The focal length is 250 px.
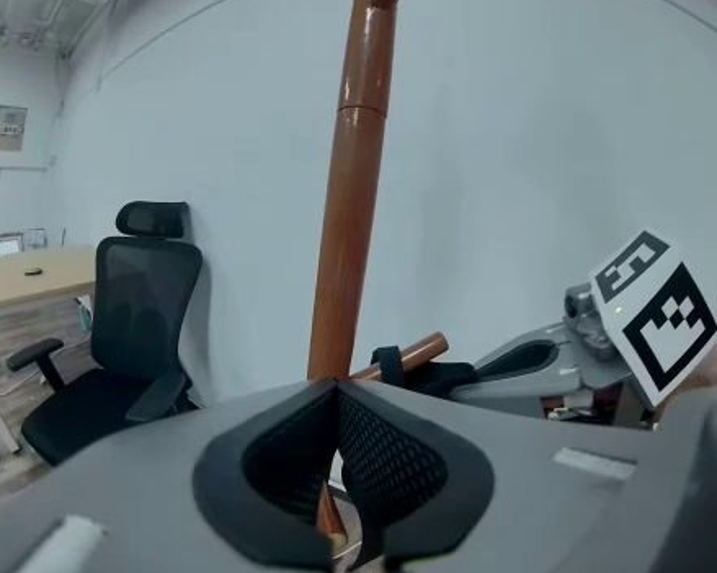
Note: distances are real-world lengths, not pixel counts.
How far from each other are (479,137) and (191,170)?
1.053 m

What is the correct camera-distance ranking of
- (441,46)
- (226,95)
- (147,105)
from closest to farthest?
(441,46), (226,95), (147,105)

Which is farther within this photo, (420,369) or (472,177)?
(472,177)

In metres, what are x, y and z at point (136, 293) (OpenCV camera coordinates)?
(-0.887, 0.047, 0.775)

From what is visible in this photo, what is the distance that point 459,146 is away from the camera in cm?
55.8

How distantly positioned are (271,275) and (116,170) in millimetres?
1371

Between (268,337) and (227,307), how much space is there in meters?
0.215

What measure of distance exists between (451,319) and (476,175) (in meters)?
0.388

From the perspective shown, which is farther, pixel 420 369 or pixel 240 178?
pixel 240 178

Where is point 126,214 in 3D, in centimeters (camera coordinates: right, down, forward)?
(-98.7, -28.7, 76.6)

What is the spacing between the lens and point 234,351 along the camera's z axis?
949 mm

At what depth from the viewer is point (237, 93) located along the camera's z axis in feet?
2.266

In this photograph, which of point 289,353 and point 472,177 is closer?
point 472,177

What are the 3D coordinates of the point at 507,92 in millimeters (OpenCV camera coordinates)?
(405, -498, 484)

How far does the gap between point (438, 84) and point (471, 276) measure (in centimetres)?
53.2

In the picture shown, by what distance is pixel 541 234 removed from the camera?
55.2 cm

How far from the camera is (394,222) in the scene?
65.3 centimetres

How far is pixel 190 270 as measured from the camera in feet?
2.621

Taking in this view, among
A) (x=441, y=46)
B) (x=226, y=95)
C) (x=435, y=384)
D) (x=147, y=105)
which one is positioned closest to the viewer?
(x=435, y=384)

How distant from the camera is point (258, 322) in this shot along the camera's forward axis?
871 mm

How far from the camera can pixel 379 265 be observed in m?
0.692

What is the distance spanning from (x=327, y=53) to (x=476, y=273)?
0.809 m

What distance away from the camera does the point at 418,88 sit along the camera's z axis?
545mm
